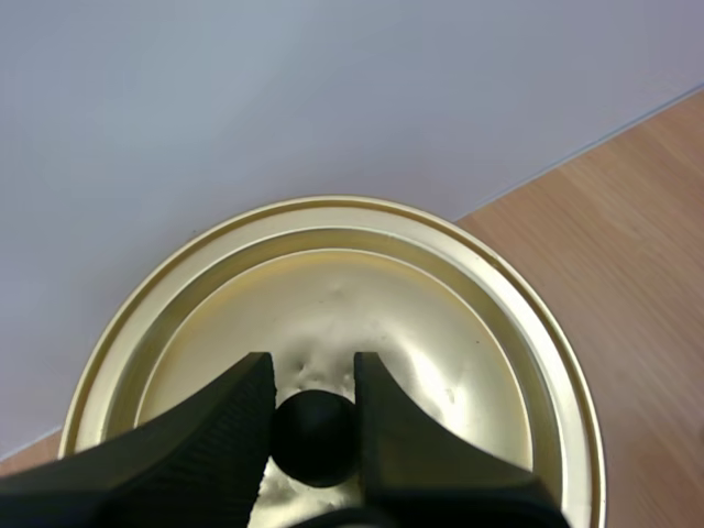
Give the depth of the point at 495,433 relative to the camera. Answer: The point at 495,433 sits 14.6 cm from the camera.
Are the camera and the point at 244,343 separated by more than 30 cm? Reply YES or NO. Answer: NO.
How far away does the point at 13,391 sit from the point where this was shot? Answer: The point at 13,391 is at a depth of 28.9 cm.
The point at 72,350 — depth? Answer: The camera sees the point at 72,350 at a depth of 30.0 cm.
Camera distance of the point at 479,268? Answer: Measured from the camera, the point at 479,268 is 15.2 cm away.
